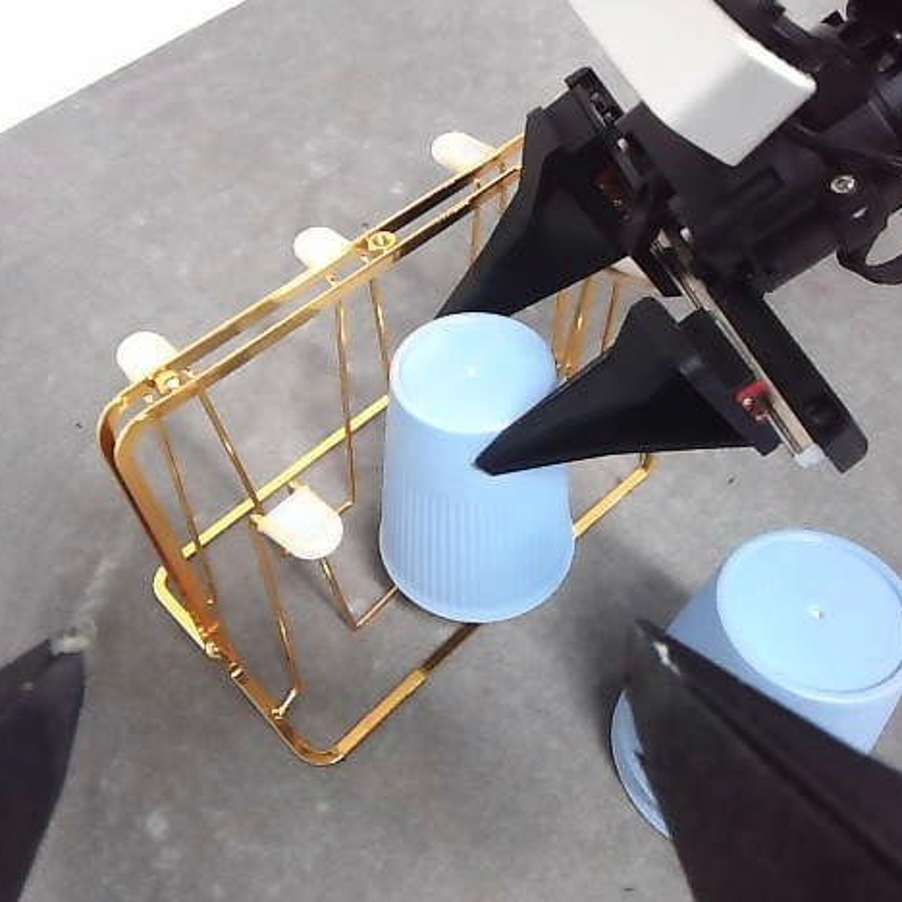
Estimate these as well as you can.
> how far forward along the approach axis is the blue cup at (471,498) relative to the finger tips
(in centimeters)
If it isn't there, say unknown.
16.8 centimetres
